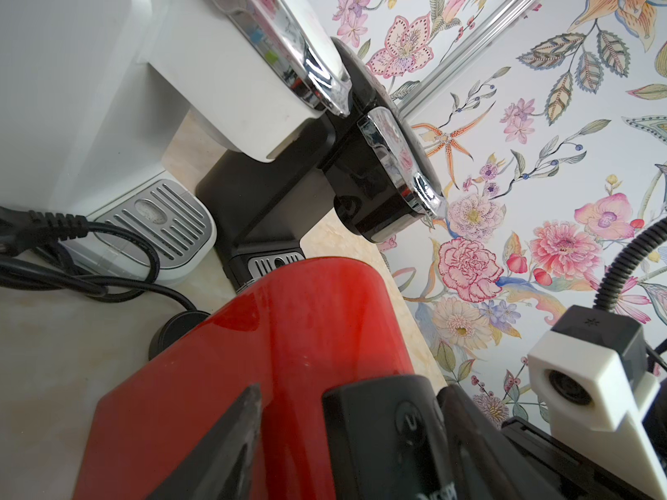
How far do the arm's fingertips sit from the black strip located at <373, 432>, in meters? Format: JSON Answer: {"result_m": 0.014}
